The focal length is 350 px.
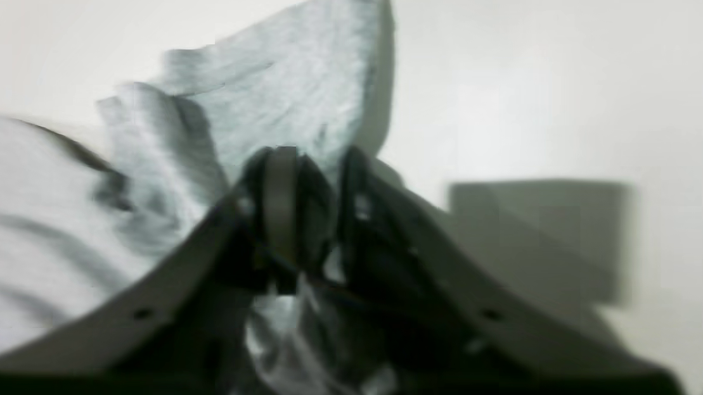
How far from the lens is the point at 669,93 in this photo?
9.7 centimetres

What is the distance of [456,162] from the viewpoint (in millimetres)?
118

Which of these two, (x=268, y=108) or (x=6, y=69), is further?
(x=6, y=69)

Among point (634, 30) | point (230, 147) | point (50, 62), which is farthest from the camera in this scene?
point (50, 62)

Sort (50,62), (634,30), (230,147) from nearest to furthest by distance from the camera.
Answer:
1. (634,30)
2. (230,147)
3. (50,62)

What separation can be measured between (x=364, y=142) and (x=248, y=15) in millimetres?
75

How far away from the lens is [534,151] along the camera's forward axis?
0.360 feet

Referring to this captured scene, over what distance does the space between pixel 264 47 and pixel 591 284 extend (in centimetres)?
13.5

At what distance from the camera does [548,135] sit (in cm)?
10.8

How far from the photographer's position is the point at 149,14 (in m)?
0.163

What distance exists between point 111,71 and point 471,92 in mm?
178

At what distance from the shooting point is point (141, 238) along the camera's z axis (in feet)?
0.498

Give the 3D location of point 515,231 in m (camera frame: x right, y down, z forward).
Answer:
(0.052, 0.011, 0.113)

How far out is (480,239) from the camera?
0.116 m

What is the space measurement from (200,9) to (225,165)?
0.074 m

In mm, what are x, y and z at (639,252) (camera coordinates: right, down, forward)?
(82, 16, 102)

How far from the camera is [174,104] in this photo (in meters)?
0.138

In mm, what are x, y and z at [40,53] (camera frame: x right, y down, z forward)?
(-186, -86, 196)

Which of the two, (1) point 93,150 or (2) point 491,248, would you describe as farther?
(1) point 93,150

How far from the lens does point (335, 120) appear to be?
11.8 cm

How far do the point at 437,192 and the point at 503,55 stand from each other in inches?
1.89

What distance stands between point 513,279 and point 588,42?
0.074 meters

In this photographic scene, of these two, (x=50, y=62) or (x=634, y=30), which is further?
(x=50, y=62)
